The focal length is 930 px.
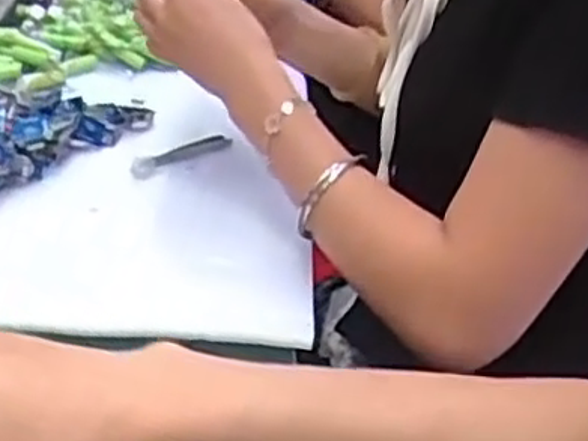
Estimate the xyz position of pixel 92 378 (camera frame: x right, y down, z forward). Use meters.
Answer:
(-0.075, 0.059, 0.338)

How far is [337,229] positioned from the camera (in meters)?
0.586

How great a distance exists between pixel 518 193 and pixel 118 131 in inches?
14.58

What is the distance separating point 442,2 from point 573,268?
0.223 metres

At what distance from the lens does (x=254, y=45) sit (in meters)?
0.602

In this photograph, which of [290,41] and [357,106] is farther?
[357,106]

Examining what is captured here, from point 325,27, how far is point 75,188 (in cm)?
29.2

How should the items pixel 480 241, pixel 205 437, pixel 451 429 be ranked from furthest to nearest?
pixel 480 241 → pixel 451 429 → pixel 205 437

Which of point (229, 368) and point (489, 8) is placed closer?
point (229, 368)

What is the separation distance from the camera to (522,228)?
0.539m

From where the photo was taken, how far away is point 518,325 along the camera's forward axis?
22.33 inches

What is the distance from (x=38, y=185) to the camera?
2.228 feet

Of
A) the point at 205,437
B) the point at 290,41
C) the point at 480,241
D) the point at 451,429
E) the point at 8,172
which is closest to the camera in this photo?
the point at 205,437

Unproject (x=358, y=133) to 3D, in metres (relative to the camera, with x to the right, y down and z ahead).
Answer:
(0.065, -0.089, 0.964)

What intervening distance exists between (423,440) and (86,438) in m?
0.139

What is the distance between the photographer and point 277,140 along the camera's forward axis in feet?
1.979

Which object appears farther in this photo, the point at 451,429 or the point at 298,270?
the point at 298,270

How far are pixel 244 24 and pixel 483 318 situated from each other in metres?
0.243

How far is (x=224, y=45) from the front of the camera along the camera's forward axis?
60.0 cm

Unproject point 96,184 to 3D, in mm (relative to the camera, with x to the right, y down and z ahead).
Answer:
(-148, -27, 688)

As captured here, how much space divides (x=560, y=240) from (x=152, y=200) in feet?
0.950

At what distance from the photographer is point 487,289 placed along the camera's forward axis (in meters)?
0.553

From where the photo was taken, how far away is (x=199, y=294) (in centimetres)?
60.5
